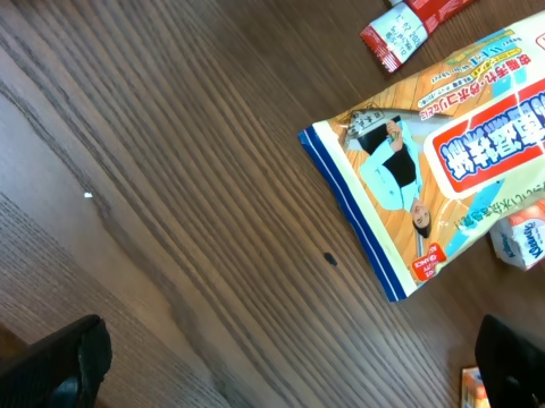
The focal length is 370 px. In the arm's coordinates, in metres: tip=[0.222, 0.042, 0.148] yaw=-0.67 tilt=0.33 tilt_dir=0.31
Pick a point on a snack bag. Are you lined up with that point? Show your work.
Snack bag: at (516, 122)
Spot straight below the gripper: (246, 211)
Offset right in the picture ≈ 0.168 m
Offset up in the picture ≈ 0.062 m
Picture right, in the arm's axes = (cos(yaw), sin(yaw)) = (cos(-0.67), sin(-0.67)) = (0.784, -0.621)
Picture up, in the arm's axes = (-sin(yaw), cos(yaw)) = (0.621, 0.784)
Move = offset right × picture right + offset up × picture up = 0.168 × (0.784, -0.621) + 0.062 × (0.621, 0.784) = (0.170, -0.056) m
Goal = tip + move = (0.222, 0.042) + (0.170, -0.056) = (0.392, -0.014) m
Distance to move = √(0.170² + (-0.056)²) = 0.179 m
Lined up (within 0.02 m)? 0.179 ≥ 0.02, so no
